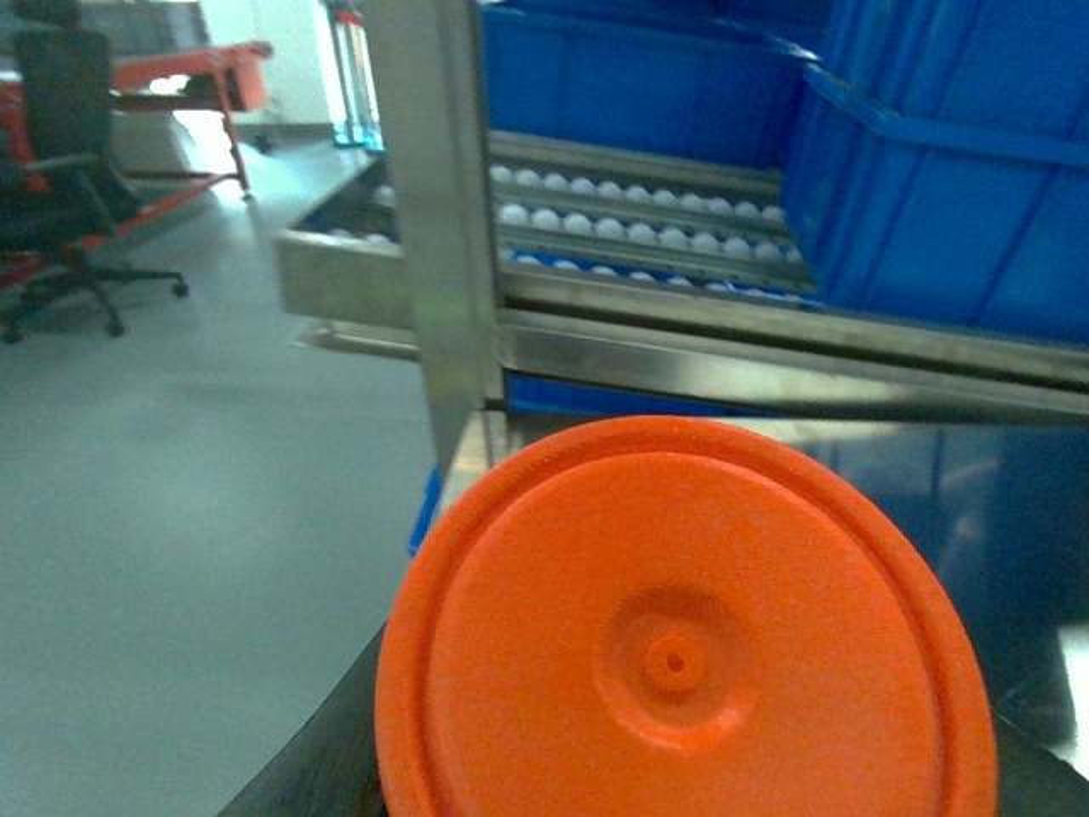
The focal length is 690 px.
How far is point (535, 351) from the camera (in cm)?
56.4
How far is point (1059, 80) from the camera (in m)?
0.51
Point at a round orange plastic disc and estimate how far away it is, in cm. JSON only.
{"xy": [659, 620], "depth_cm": 6.6}
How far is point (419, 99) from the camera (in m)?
0.44
